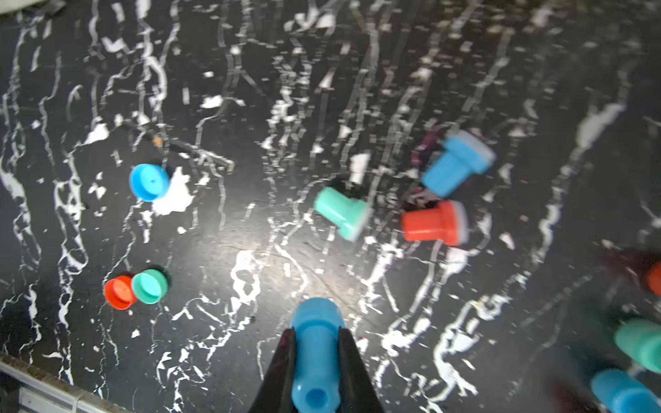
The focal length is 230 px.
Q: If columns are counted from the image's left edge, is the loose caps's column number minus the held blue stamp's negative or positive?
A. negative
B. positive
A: A
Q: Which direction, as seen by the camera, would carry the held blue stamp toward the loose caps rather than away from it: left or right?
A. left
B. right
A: A
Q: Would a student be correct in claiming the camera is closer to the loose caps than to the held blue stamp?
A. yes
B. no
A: B
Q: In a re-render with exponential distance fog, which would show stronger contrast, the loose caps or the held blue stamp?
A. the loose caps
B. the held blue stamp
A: B
